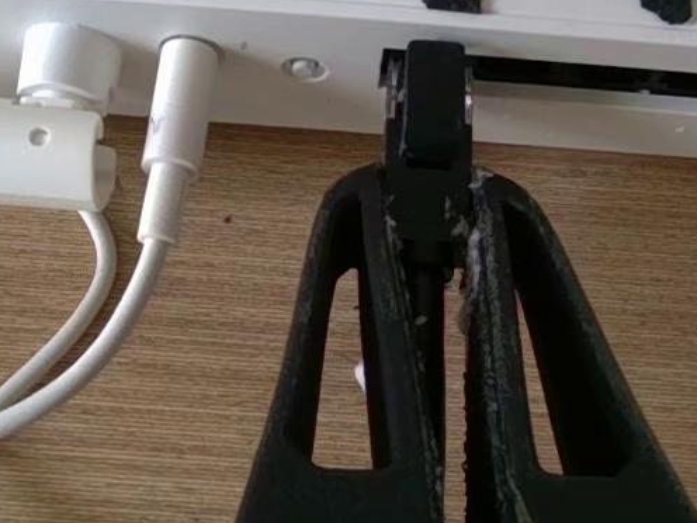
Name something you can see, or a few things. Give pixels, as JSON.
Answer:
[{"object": "ethernet cable", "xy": [430, 111]}]

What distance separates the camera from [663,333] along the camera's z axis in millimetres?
145

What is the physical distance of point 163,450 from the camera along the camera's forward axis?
0.137m

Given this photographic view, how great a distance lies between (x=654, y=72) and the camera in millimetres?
132

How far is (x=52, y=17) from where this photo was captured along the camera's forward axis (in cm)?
12.4

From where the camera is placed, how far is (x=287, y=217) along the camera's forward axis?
5.81 inches

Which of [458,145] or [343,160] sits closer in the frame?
[458,145]

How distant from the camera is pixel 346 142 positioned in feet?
0.497

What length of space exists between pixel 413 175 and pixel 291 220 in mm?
37

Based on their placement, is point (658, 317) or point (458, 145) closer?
point (458, 145)

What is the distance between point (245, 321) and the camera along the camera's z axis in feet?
0.469

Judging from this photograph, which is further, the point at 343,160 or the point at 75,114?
the point at 343,160

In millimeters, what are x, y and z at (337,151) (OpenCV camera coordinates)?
(-2, -18, 151)

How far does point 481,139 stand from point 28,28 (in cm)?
7.0

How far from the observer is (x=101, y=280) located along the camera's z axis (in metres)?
0.142

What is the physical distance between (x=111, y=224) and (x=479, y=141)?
6.0 cm

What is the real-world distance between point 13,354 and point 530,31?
0.090 meters

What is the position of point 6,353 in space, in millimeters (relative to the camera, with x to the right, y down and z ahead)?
(-52, 14, 141)
